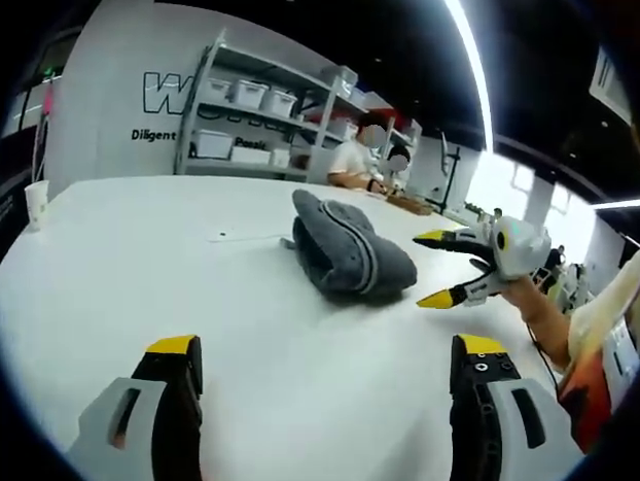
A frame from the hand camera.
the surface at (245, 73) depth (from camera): 184.3 cm
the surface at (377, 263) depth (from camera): 24.7 cm
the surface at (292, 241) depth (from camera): 39.2 cm
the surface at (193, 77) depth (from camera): 153.4 cm
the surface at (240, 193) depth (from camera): 62.9 cm
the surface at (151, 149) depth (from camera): 159.8 cm
